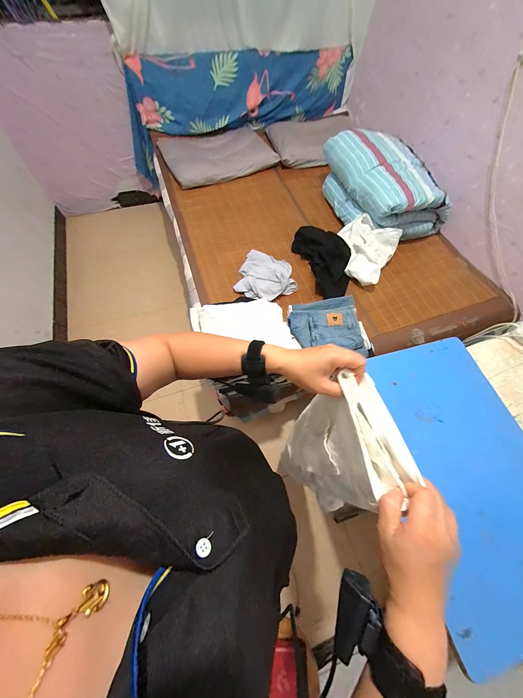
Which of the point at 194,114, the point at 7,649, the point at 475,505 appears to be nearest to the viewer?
the point at 7,649

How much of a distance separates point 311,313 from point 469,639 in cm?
82.5

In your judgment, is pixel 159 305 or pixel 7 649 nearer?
pixel 7 649

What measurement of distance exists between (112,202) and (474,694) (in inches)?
125.84

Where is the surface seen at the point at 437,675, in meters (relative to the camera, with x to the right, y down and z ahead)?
(0.148, 0.275, 0.189)

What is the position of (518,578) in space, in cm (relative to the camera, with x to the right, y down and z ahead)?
(51.2, 45.7, 44.6)

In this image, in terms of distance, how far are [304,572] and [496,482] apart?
0.97 meters

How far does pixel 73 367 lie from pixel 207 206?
4.996ft

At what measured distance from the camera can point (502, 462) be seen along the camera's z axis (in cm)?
54.3

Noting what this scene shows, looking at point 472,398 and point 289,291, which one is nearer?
point 472,398

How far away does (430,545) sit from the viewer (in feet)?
0.70

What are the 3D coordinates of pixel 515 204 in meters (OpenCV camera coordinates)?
(1.241, -0.706, 1.094)

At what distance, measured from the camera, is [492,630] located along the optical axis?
0.42m

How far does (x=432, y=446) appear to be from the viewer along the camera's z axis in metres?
0.54

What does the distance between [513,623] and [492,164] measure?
165.2 centimetres

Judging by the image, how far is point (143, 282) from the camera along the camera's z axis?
168.2cm

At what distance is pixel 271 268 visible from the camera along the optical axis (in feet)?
3.66

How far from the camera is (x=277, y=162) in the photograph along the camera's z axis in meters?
1.49

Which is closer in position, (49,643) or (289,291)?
(49,643)

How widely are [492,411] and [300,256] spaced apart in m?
1.01

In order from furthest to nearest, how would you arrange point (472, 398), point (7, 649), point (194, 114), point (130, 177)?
1. point (130, 177)
2. point (194, 114)
3. point (472, 398)
4. point (7, 649)

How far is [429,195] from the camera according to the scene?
1.09m

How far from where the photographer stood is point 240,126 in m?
1.62
